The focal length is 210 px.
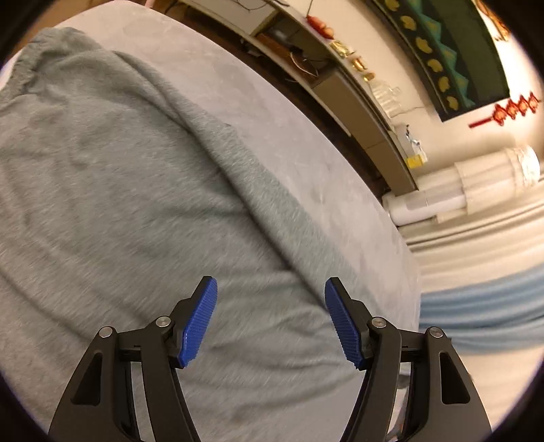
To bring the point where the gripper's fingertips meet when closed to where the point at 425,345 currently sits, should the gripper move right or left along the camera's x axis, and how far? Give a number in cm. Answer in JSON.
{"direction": "right", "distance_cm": 6.1}

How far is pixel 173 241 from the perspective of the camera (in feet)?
0.565

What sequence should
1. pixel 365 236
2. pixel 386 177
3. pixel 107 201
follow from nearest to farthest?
pixel 107 201
pixel 365 236
pixel 386 177

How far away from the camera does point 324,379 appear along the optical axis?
232 mm

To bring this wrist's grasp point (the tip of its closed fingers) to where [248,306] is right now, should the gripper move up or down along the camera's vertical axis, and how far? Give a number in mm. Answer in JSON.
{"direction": "down", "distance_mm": 45}

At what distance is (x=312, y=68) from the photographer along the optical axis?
1.098m

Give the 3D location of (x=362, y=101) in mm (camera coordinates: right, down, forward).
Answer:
(598, -799, 1073)

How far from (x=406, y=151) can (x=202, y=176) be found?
1803mm

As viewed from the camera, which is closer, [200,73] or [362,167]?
[200,73]

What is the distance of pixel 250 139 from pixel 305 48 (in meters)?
1.317

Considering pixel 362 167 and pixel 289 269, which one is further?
pixel 362 167

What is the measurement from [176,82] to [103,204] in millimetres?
196

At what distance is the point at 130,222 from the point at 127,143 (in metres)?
0.077

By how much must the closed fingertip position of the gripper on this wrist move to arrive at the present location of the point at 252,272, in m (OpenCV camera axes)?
(-0.016, 0.012, 0.083)

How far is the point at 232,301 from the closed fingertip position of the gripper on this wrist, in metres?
0.081

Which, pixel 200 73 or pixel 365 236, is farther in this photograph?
pixel 365 236

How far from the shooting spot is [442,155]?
1.384 metres

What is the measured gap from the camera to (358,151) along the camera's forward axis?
151.2 centimetres

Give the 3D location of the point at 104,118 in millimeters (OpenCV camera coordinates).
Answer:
(-160, -105, 138)

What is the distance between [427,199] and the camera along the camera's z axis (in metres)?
1.468

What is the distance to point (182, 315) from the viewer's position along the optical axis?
0.077 metres

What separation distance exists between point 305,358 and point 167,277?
18.5 cm

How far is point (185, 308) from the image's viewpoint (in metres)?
0.082

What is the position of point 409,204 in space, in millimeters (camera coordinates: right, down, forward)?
(1280, -210, 1608)

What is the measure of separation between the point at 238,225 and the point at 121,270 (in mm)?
121

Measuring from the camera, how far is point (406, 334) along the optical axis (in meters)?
0.066

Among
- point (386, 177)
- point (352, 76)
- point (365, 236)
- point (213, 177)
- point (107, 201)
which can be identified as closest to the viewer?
point (107, 201)
